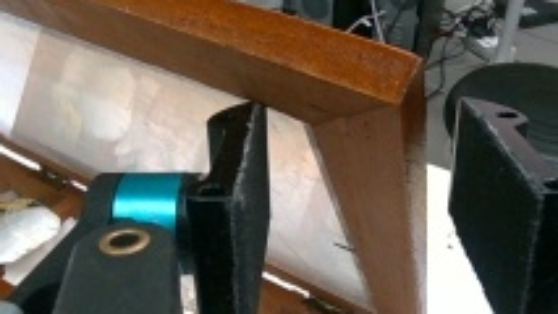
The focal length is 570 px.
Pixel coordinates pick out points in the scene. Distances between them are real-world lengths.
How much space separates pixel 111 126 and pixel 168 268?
148mm

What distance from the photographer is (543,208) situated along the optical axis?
77mm

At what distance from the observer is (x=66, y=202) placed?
0.993 feet

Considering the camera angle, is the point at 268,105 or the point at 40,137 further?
the point at 40,137

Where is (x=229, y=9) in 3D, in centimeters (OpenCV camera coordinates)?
(-1.0, -3.0, 11.9)

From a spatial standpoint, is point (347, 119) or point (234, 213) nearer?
point (234, 213)

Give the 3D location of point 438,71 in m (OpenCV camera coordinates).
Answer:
(0.525, -0.278, 1.847)

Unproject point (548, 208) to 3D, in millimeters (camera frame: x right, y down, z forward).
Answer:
(38, 7, 77)

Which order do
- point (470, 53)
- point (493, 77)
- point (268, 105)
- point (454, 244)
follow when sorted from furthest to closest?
point (470, 53)
point (493, 77)
point (454, 244)
point (268, 105)

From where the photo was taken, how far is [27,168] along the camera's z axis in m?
0.33

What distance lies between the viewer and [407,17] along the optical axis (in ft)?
5.45

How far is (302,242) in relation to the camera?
20.2 centimetres

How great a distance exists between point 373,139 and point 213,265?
1.69 inches

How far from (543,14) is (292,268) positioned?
2.19 m

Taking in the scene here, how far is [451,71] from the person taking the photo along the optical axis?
1.84 m

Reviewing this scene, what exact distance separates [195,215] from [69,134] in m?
0.18

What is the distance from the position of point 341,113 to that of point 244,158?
0.02 metres

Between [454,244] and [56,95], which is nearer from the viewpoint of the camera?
[56,95]

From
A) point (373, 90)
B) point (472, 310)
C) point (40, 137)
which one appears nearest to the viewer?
point (373, 90)

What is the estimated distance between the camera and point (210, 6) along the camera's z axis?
121mm

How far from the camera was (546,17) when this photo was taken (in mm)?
2103

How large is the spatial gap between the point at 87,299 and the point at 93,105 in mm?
146

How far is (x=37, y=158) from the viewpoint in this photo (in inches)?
12.36
